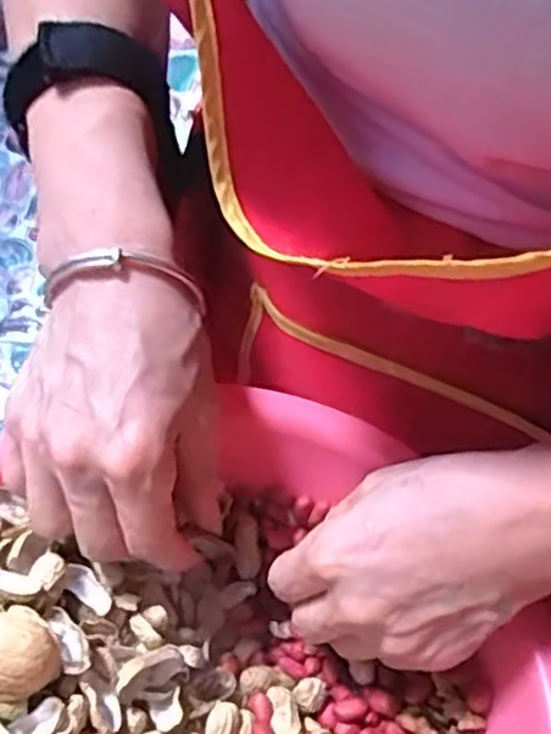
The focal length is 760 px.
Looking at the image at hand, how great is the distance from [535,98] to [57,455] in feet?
0.60

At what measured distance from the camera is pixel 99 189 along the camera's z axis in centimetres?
28.2

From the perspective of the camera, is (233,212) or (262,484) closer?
(233,212)

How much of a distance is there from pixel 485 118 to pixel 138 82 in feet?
0.48

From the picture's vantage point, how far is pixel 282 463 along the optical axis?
1.120ft

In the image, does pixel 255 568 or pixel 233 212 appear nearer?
pixel 233 212

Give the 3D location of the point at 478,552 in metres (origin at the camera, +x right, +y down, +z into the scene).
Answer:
(0.068, 0.063, 0.245)

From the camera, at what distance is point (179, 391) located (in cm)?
27.3

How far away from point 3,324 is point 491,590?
757 mm

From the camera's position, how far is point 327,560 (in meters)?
0.26

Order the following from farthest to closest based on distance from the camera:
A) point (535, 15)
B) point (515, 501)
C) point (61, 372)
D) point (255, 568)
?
point (255, 568), point (61, 372), point (515, 501), point (535, 15)

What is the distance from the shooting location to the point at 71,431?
0.26 meters

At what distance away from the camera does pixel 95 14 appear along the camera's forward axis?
0.32m

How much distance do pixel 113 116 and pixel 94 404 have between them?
4.19 inches

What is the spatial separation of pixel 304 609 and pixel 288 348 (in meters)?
0.13

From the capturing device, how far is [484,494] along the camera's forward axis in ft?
0.82

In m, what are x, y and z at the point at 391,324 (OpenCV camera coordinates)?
(0.054, -0.017, 0.359)

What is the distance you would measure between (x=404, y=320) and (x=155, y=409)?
0.471ft

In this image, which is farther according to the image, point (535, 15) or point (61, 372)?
point (61, 372)

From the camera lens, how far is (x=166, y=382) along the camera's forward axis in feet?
0.88

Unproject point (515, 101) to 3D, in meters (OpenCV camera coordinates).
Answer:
(0.064, -0.069, 0.215)

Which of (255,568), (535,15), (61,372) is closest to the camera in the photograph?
(535,15)

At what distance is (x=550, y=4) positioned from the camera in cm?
19.3
